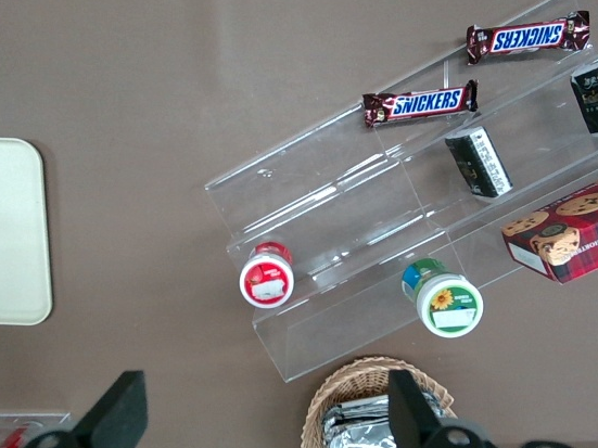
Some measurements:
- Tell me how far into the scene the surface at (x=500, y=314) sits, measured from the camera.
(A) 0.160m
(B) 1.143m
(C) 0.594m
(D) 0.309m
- C
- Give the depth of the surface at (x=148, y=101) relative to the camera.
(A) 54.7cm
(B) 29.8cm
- A
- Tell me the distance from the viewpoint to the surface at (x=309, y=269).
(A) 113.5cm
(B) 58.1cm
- B
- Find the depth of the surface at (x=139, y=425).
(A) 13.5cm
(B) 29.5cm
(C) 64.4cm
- A
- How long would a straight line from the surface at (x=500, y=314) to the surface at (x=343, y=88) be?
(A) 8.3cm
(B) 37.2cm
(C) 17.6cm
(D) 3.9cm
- B
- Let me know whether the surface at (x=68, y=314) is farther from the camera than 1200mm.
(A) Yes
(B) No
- B
